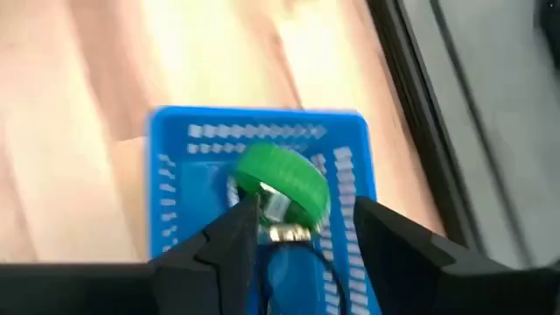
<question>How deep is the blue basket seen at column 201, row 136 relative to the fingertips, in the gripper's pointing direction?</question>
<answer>Still 4.6cm.</answer>
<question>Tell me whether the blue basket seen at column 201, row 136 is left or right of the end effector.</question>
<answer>Looks like left.</answer>
